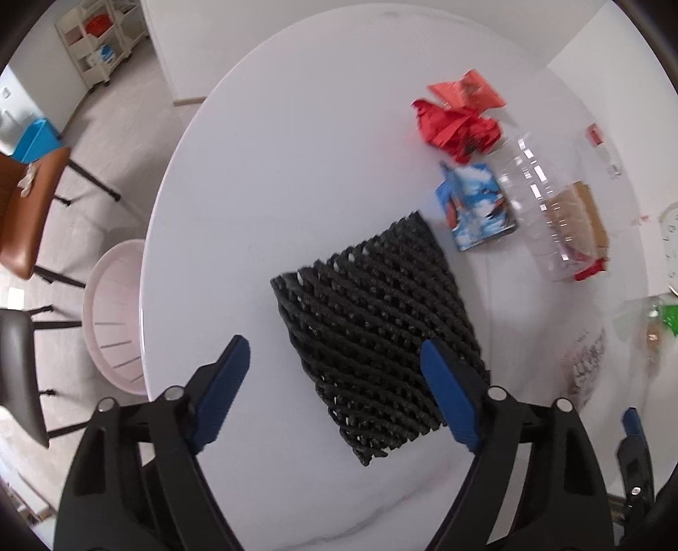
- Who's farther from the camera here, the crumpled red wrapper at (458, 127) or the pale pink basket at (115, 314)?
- the pale pink basket
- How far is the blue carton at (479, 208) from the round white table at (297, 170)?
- about 11.8 cm
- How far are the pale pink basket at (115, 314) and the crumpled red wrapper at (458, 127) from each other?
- about 61.1 cm
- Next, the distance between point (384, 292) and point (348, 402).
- about 6.0 cm
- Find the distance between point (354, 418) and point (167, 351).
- about 11.4 cm
